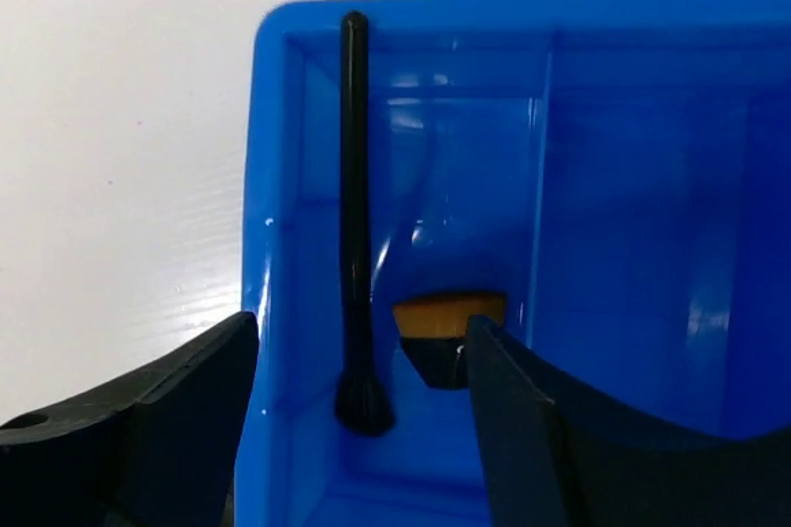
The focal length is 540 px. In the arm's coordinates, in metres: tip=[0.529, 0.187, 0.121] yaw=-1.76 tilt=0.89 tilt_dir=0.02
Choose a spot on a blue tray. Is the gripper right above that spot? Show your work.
Blue tray: pixel (589, 158)
Going straight down, the gripper lands at: (412, 302)
Offset right in the image ≈ 0.072 m
Offset up in the image ≈ 0.061 m
Image right, in the arm's axes = (cos(yaw), sin(yaw)) = (cos(-1.76), sin(-1.76)) = (-0.188, -0.982)
Image up, in the arm's axes = (-sin(yaw), cos(yaw)) = (0.982, -0.188)
Move = offset right × image right + offset up × image up = 0.072 × (-0.188, -0.982) + 0.061 × (0.982, -0.188) = (0.046, -0.082) m
Goal = tip + move = (0.529, 0.187) + (0.046, -0.082) = (0.575, 0.105) m
Distance to move = √(0.046² + (-0.082)²) = 0.094 m
Lined up (within 0.02 m)? 0.094 ≥ 0.02, so no
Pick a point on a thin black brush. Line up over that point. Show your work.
Thin black brush: pixel (363, 408)
Going straight down, the gripper lands at: (412, 302)
Offset right in the image ≈ -0.023 m
Offset up in the image ≈ -0.047 m
Image right, in the arm's axes = (cos(yaw), sin(yaw)) = (cos(-1.76), sin(-1.76)) = (-0.188, -0.982)
Image up, in the arm's axes = (-sin(yaw), cos(yaw)) = (0.982, -0.188)
Move = offset right × image right + offset up × image up = -0.023 × (-0.188, -0.982) + (-0.047) × (0.982, -0.188) = (-0.042, 0.031) m
Goal = tip + move = (0.529, 0.187) + (-0.042, 0.031) = (0.487, 0.218) m
Distance to move = √((-0.042)² + 0.031²) = 0.052 m
Already lined up (within 0.02 m)? 0.052 ≥ 0.02, so no
